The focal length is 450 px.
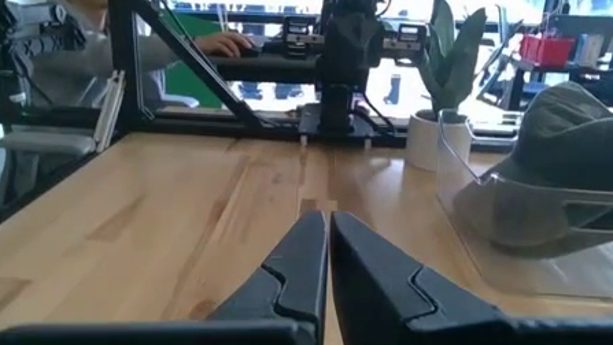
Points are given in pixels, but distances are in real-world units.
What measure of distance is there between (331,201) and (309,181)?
6.5 centimetres

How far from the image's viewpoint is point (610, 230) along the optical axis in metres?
0.396

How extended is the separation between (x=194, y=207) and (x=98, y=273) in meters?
0.142

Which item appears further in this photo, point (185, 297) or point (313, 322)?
point (185, 297)

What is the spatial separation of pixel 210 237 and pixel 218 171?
17.0 cm

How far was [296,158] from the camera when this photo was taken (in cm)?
68.0

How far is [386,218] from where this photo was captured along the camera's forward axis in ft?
1.703

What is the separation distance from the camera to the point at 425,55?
2.086ft

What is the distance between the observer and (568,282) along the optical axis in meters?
0.428

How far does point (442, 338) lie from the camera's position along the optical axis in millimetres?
52

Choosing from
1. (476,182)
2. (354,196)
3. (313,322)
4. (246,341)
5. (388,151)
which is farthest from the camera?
(388,151)

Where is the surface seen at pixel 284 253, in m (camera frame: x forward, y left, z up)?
(0.079, 0.004, -0.014)

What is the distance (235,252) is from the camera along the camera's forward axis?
433mm

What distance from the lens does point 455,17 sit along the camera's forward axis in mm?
684

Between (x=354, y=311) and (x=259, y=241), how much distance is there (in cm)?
37.6

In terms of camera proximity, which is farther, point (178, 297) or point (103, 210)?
point (103, 210)

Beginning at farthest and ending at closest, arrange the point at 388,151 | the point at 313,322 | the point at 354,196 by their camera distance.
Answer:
1. the point at 388,151
2. the point at 354,196
3. the point at 313,322

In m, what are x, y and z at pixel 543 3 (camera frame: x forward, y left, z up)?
(3.358, -1.797, 1.288)

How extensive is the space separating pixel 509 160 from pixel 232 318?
487mm

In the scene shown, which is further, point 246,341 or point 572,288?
point 572,288

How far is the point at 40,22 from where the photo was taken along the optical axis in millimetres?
821

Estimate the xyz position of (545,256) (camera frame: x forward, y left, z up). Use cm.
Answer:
(42.6, -22.3, -7.8)

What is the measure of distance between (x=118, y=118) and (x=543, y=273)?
67.2 cm
